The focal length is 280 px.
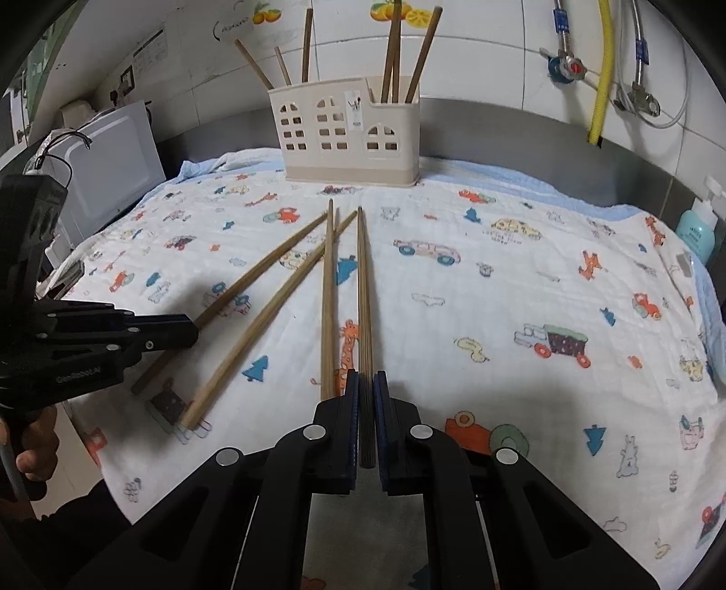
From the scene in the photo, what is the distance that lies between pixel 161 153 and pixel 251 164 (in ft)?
1.222

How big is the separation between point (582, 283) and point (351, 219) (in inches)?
8.78

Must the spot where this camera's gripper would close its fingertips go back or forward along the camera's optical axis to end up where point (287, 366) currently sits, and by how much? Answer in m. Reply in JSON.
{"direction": "forward", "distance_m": 0.024}

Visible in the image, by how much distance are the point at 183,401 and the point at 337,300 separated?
0.395 ft

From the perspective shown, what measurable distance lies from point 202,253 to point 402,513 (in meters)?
0.280

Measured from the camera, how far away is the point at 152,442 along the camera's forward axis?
0.379ft

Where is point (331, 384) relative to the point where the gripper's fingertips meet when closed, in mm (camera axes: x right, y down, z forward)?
(-17, 3, 13)

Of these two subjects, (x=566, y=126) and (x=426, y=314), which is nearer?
(x=426, y=314)

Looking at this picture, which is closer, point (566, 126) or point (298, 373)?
point (298, 373)

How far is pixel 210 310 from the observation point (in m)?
0.188

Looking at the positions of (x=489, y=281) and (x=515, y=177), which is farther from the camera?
(x=515, y=177)

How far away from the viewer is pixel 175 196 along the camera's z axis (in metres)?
0.419

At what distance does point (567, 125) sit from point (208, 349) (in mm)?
517

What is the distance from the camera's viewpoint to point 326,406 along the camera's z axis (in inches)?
3.72

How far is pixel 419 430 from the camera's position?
0.079 m

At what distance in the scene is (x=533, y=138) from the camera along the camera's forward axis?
0.298 metres

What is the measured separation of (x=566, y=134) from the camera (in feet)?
0.878

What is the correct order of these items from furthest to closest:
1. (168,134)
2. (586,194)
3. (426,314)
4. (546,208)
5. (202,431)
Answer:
1. (168,134)
2. (586,194)
3. (546,208)
4. (426,314)
5. (202,431)

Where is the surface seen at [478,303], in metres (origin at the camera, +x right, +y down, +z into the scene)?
(0.078, -0.004, 0.176)

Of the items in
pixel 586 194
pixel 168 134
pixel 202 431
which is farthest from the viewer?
pixel 168 134

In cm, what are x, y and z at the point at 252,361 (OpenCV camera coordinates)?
(-6.5, 3.2, 15.6)

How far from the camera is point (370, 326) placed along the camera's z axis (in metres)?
0.170

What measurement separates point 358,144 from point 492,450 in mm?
331

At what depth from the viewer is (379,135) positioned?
281 mm

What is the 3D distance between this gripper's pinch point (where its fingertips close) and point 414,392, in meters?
0.027

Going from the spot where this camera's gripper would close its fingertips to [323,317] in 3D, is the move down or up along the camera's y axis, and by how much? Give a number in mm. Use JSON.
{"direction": "up", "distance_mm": 31}

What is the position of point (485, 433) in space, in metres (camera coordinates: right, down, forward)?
(0.060, 0.060, 0.116)
